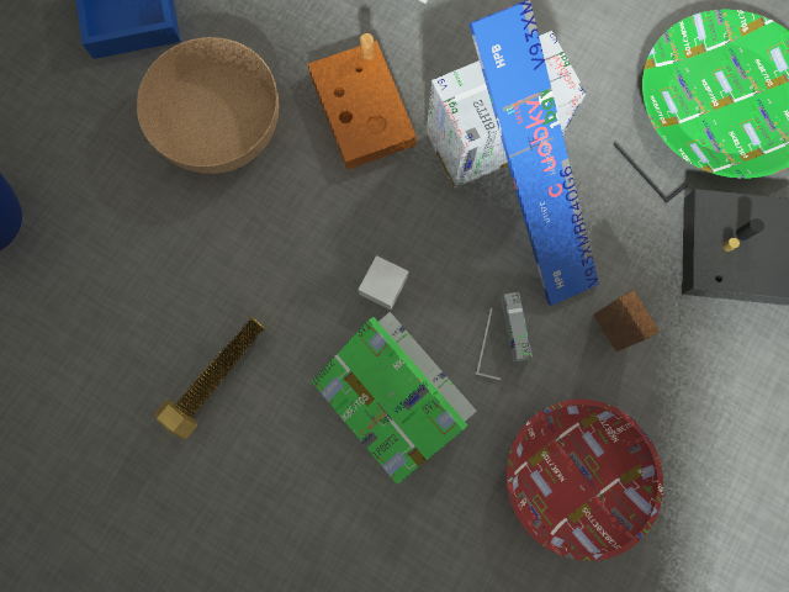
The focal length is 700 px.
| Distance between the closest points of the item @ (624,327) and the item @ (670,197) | 117 mm |
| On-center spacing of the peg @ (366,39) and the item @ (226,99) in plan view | 155 mm |
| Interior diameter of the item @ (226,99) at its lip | 124 mm |
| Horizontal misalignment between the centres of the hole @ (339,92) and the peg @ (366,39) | 47 mm |
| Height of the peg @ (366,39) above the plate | 25 mm |
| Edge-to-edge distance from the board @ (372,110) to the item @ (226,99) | 37 mm |
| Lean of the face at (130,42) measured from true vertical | 0° |
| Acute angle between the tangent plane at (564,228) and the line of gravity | 54° |
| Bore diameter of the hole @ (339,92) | 10 mm |
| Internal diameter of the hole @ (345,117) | 13 mm |
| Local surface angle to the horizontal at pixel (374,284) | 0° |
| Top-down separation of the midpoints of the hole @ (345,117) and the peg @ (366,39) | 68 mm |
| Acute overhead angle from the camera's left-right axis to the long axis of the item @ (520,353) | 81° |
